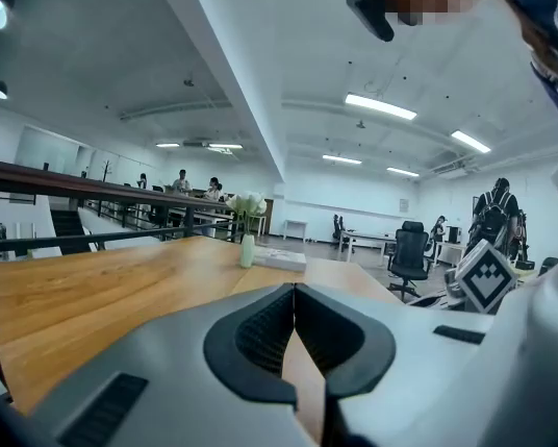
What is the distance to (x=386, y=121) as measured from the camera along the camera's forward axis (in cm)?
282.0

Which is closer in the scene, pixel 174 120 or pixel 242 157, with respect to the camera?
pixel 174 120

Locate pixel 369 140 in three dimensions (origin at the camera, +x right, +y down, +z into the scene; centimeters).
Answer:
(270.9, -251.2, 392.3)

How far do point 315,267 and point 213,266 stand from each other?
0.448 meters

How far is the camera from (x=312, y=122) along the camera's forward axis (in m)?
3.734

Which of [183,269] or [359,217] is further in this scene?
[359,217]

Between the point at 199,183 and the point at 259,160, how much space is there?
2904 millimetres

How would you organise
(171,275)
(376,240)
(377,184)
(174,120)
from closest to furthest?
(171,275) → (376,240) → (174,120) → (377,184)

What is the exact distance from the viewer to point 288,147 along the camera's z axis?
5294 mm

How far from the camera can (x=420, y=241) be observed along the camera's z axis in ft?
6.495

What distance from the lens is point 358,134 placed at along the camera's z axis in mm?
3802

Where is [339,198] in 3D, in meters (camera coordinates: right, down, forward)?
(2.373, -0.963, 5.797)

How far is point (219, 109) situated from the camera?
11.714 ft

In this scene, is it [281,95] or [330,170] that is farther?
[330,170]

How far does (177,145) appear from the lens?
5258 millimetres

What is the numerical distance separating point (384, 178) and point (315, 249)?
406.6 centimetres

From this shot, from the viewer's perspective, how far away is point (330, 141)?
4.524 meters

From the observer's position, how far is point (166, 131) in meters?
4.947

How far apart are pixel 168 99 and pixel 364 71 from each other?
4913mm

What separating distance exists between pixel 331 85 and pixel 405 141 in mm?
2861

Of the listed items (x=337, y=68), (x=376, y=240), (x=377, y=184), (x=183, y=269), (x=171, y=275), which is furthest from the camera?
(x=377, y=184)

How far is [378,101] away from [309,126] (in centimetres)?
248.2

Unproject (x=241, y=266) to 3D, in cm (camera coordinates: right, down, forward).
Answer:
(-14.8, 16.7, 60.4)
